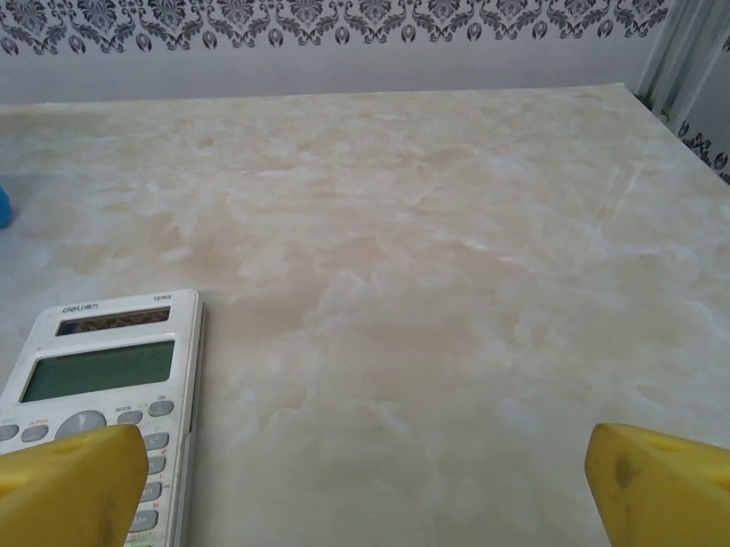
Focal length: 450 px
Looking through the camera, the calculator @ (103, 388) is about 7.2 in away.
Weighing point (41, 117) against point (197, 511) for camera distance, the nearer is point (197, 511).
Subtracting the depth of point (347, 320) from that of point (641, 25) gives 7.0 in.
Point (384, 120) and point (309, 351) differ in depth, and the closer of them is point (309, 351).
The image puts point (50, 17) at a depth of 15.1 in.
